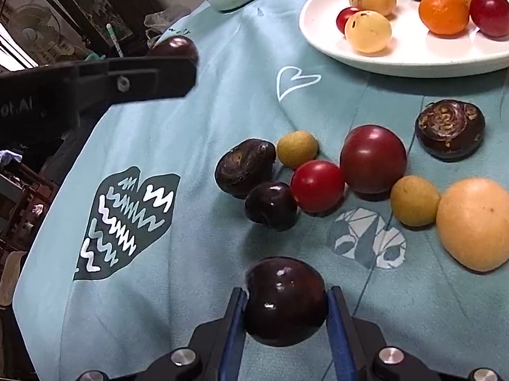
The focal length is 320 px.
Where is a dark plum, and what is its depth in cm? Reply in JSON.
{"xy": [285, 300], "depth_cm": 10.7}
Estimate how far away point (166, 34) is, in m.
0.504
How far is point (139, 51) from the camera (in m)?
1.402
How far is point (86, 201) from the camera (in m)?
0.352
